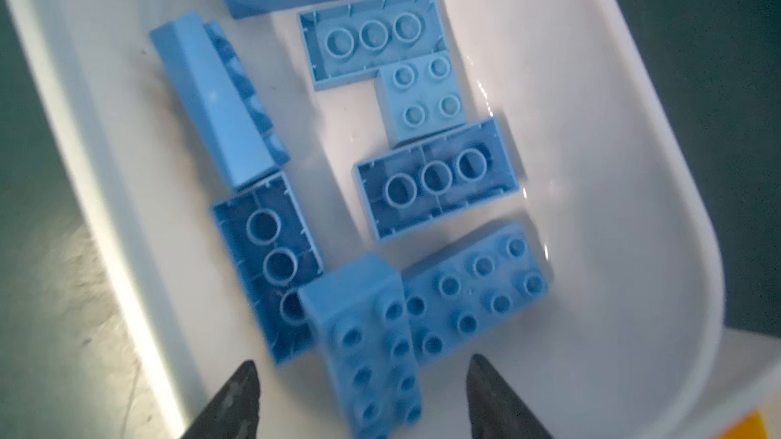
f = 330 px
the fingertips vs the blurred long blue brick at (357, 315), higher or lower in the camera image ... lower
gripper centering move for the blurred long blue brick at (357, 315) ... right: 0.2 cm / up: 0.6 cm
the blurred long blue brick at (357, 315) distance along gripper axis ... 1.6 cm
